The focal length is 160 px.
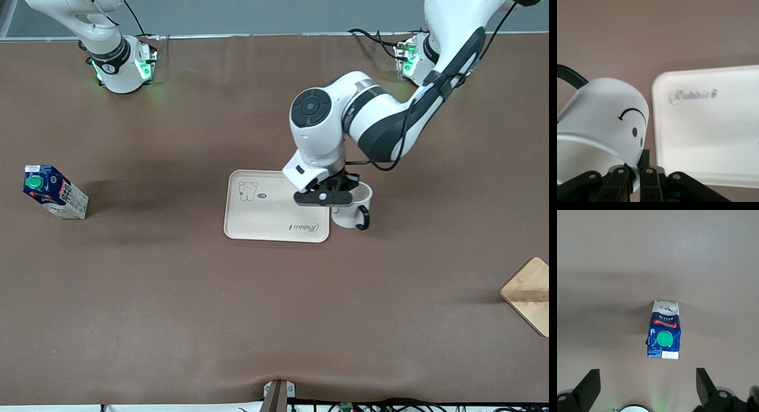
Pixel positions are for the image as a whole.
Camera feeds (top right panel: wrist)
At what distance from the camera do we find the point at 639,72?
1.059 feet

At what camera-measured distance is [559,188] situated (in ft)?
0.30

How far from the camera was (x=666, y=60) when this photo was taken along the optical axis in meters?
0.31

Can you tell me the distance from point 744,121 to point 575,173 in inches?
11.03

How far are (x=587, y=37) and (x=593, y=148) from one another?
25.1cm

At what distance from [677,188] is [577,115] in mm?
87

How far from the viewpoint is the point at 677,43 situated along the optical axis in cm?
30.3

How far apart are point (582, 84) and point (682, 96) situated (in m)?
0.20

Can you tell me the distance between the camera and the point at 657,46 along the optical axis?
12.20 inches

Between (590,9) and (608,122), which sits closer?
(608,122)

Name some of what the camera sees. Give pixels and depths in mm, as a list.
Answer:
- tray (723, 139): 310 mm

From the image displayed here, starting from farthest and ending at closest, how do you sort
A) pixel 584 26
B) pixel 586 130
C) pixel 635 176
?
pixel 584 26
pixel 635 176
pixel 586 130

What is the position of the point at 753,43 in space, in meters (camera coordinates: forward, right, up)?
(0.282, 0.161, 0.097)

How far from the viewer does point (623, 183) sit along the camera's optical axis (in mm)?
98

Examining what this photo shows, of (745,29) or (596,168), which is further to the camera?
(745,29)

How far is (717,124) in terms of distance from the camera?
30.8 centimetres

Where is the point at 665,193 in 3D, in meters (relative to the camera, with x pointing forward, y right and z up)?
(0.109, 0.005, -0.062)

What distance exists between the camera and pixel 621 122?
12.7 cm
